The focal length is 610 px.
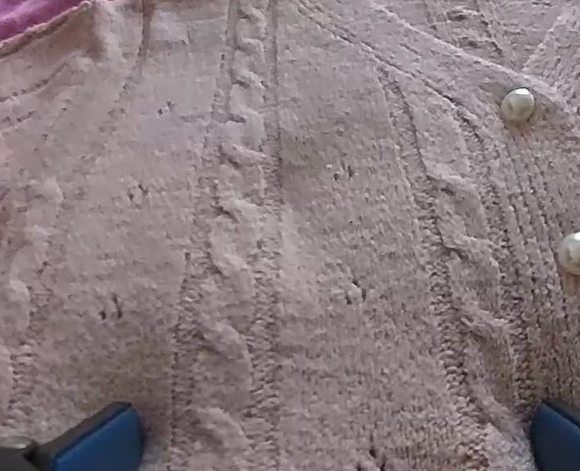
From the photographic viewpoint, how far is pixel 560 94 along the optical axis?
8.34 inches

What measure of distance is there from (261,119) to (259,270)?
0.244ft

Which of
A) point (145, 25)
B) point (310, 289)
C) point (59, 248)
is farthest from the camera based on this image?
point (145, 25)

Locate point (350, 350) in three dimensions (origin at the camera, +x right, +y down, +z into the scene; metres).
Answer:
(0.015, 0.029, 0.152)

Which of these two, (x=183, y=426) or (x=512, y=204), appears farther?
(x=512, y=204)

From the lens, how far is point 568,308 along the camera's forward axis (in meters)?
0.149

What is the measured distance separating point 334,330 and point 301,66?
0.433 feet

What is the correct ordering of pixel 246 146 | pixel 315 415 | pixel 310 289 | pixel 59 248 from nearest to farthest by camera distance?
pixel 315 415, pixel 310 289, pixel 59 248, pixel 246 146

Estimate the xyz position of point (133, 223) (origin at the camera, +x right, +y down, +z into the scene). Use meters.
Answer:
(-0.052, -0.004, 0.196)

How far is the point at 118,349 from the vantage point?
16.0cm

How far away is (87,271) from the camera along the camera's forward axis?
0.182 meters

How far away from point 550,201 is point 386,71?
0.090 meters

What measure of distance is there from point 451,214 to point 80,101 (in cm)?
17.2

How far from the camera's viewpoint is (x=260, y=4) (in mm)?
294

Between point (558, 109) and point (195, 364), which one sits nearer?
point (195, 364)

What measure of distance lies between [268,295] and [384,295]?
3.2 cm

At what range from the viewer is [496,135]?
0.665 feet

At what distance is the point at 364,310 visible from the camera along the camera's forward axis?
0.526 ft

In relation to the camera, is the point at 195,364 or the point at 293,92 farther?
the point at 293,92

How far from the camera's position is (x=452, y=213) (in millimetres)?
180

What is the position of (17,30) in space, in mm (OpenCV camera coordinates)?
(-167, -125, 325)

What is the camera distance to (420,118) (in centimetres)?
21.3

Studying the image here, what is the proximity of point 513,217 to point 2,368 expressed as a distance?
0.159 metres
